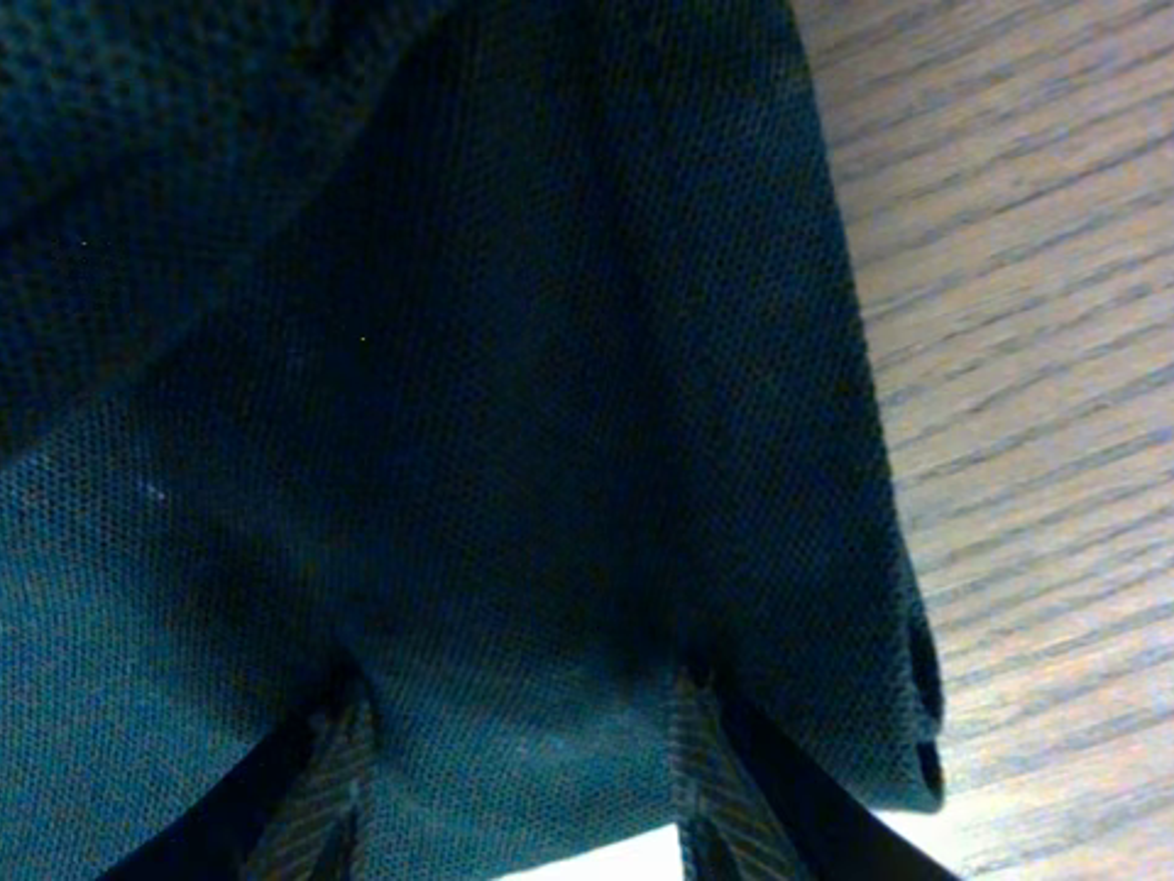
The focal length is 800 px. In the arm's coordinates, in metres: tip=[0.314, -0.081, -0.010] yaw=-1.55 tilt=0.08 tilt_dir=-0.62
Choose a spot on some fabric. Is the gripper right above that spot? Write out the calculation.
Fabric: pixel (302, 334)
Where the gripper would land: (512, 728)
Error right in the image ≈ -0.021 m
Error up in the image ≈ 0.048 m
Image right, in the arm's axes = (cos(yaw), sin(yaw)) = (cos(-1.55), sin(-1.55)) = (0.021, -1.000)
Image up, in the arm's axes = (-sin(yaw), cos(yaw)) = (1.000, 0.021)
Move = error right × image right + error up × image up = -0.021 × (0.021, -1.000) + 0.048 × (1.000, 0.021) = (0.048, 0.022) m
Target = tip + move = (0.314, -0.081) + (0.048, 0.022) = (0.362, -0.059) m
Distance to move = √(0.048² + 0.022²) = 0.053 m
Lined up (within 0.02 m)? 0.053 ≥ 0.02, so no
